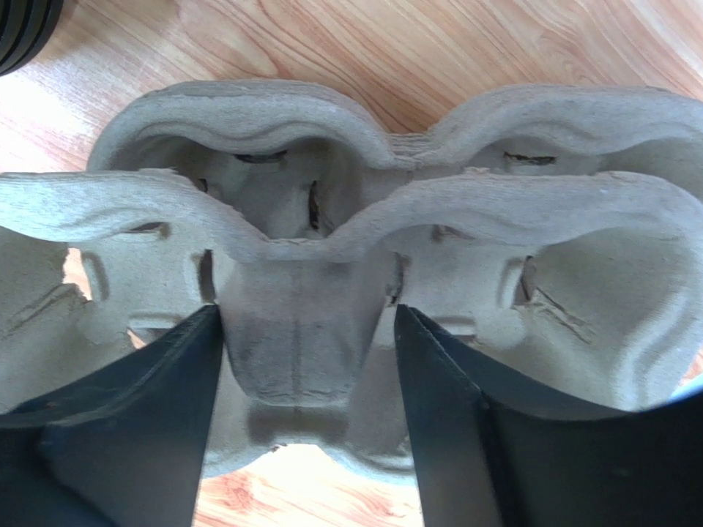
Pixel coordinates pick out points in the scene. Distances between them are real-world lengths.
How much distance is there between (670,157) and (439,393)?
119mm

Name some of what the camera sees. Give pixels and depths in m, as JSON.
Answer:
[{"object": "cardboard cup tray", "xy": [308, 220], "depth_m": 0.190}]

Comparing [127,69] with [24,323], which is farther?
[127,69]

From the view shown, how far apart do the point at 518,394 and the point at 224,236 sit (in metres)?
0.068

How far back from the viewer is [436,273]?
16.9 cm

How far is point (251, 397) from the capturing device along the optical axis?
13.4cm

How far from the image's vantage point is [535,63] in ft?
0.642

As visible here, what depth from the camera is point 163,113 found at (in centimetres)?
13.4

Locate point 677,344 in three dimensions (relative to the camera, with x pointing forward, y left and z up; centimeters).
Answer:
(13.1, -8.5, -2.1)

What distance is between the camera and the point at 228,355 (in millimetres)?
128

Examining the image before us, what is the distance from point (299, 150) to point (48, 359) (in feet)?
0.375

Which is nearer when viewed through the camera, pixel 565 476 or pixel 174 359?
pixel 565 476

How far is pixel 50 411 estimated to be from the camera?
0.064m

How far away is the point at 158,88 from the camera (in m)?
0.188

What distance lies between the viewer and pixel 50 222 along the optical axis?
0.329 feet

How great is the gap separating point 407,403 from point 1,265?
122mm

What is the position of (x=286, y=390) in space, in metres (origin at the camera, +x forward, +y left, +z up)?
(0.130, 0.018, -0.035)
